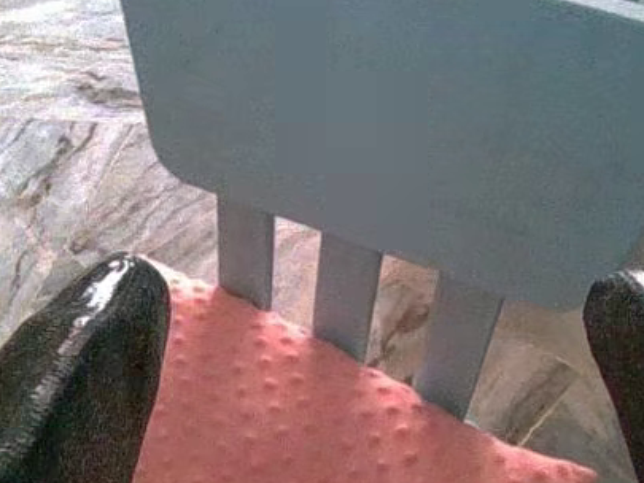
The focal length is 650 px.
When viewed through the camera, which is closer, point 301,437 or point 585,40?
point 585,40

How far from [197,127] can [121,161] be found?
83.1 centimetres

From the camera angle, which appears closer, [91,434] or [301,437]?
[91,434]

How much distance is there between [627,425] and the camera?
0.097 meters

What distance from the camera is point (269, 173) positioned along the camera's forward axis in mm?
448

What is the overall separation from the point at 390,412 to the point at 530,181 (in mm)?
192

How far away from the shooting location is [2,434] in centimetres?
6.1

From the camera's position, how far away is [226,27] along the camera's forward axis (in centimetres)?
39.8

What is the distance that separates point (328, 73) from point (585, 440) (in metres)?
0.676

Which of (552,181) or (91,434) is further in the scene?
(552,181)

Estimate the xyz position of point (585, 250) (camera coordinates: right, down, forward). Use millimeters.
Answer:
(151, 5, 369)

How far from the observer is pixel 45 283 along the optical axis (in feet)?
3.407

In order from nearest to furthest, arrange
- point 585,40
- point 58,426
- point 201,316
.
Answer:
1. point 58,426
2. point 585,40
3. point 201,316

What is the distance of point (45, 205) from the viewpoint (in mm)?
1159

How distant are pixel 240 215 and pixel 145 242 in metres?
0.641

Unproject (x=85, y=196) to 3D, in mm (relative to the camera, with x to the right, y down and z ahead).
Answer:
(-430, -83, 1170)

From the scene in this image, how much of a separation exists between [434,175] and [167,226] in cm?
79.4

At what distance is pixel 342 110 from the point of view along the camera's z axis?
392 mm

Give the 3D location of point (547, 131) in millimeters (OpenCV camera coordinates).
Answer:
(120, -59, 341)

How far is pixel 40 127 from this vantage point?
1310 millimetres

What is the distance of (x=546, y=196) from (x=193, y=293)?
300 mm

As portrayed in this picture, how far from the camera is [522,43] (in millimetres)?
325

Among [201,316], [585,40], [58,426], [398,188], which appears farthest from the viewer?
[201,316]
